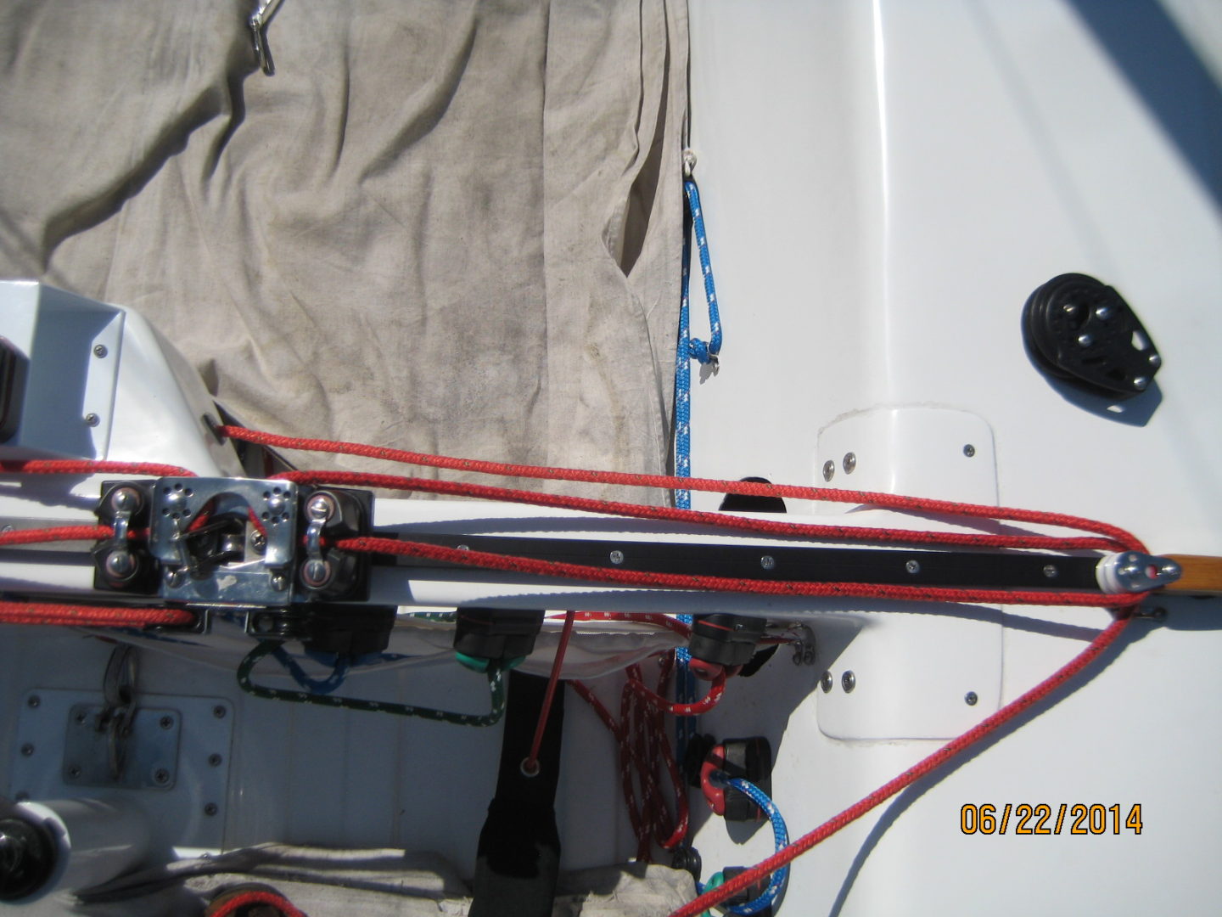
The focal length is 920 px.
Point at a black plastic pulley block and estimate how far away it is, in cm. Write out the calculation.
Location: (1089, 336)
Edge pixels: (1032, 295), (1150, 382)
Span in the image = √((1150 - 1032)² + (382 - 295)²) = 147 px
True span ≈ 9.5 cm
Distance = focal length × true span / span in the image = 920 × 9.5 / 147 = 59.5 cm
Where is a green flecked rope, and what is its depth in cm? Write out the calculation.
Location: (372, 706)
Edge pixels: (238, 677), (504, 713)
Span in the image = √((504 - 238)² + (713 - 677)²) = 268 px
True span ≈ 19.0 cm
Distance = focal length × true span / span in the image = 920 × 19.0 / 268 = 65.2 cm
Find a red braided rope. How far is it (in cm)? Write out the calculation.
Location: (696, 486)
Edge pixels: (227, 434), (1135, 544)
Span in the image = √((1135 - 227)² + (544 - 434)²) = 915 px
True span ≈ 56.4 cm
Distance = focal length × true span / span in the image = 920 × 56.4 / 915 = 56.7 cm
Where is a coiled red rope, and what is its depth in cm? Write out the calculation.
Location: (647, 757)
Edge pixels: (638, 666), (650, 857)
Span in the image = √((650 - 638)² + (857 - 666)²) = 191 px
True span ≈ 15.9 cm
Distance = focal length × true span / span in the image = 920 × 15.9 / 191 = 76.6 cm
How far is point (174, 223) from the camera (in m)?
0.733
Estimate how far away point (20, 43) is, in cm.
72.8
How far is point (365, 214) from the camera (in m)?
0.752
